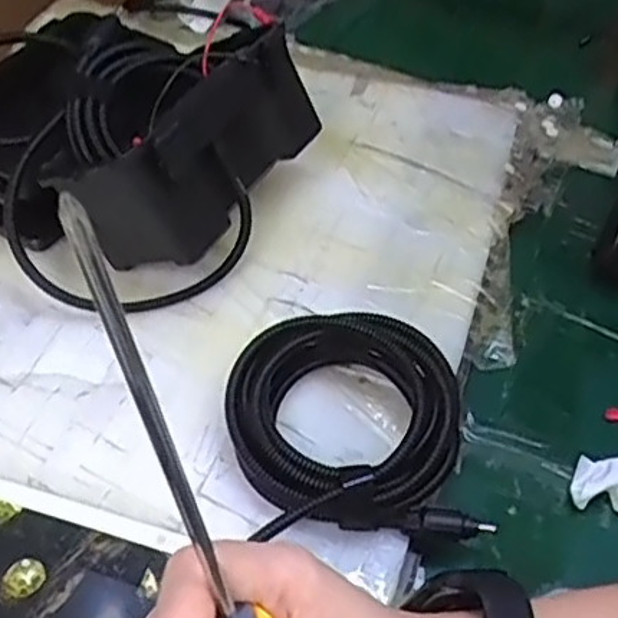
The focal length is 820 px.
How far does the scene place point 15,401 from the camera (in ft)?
1.543

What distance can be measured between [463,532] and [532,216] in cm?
26.8

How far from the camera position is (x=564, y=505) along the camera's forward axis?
17.92 inches

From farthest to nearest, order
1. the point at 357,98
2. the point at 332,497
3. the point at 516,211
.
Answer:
the point at 357,98 > the point at 516,211 > the point at 332,497

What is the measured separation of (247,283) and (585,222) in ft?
0.853

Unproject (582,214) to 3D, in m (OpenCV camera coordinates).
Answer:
(0.205, -0.070, 0.616)

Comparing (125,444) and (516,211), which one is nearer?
(125,444)

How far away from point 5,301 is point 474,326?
302mm

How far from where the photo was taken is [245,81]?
51.4 cm

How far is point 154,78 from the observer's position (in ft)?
1.738

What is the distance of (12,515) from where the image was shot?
420 millimetres

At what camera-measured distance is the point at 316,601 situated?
0.853ft

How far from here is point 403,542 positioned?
42.2cm

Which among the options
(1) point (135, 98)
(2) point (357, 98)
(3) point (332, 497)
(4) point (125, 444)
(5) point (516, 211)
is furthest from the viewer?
(2) point (357, 98)

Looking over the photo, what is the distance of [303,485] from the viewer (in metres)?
0.414

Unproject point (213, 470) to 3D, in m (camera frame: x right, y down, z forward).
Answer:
(-0.052, 0.089, 0.443)

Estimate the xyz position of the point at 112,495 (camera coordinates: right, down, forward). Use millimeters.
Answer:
(-105, 99, 430)

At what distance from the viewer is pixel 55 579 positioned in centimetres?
39.6

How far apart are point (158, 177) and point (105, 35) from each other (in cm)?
14.6

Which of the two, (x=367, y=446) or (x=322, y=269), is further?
(x=322, y=269)

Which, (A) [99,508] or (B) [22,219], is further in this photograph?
(B) [22,219]

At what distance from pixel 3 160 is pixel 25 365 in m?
0.136

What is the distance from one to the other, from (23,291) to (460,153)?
338mm
